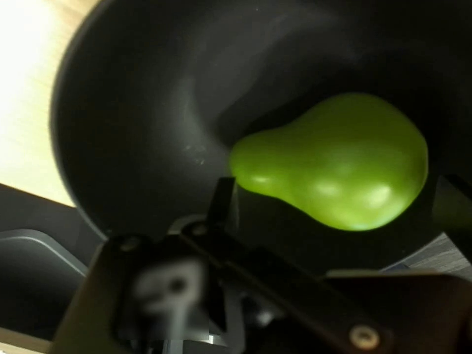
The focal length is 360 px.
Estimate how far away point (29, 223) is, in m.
0.908
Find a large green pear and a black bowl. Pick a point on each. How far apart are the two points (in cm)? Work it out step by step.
Large green pear: pixel (339, 162), depth ≈ 15.3 cm
Black bowl: pixel (188, 74), depth ≈ 16.9 cm
Gap in the image plane ≈ 8.0 cm
Depth gap = 16.9 - 15.3 = 1.6 cm
Distance = √(gap in the image plane² + depth gap²) = √(8.0² + 1.6²) = 8.2 cm
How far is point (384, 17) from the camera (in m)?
0.151
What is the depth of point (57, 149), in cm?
12.9
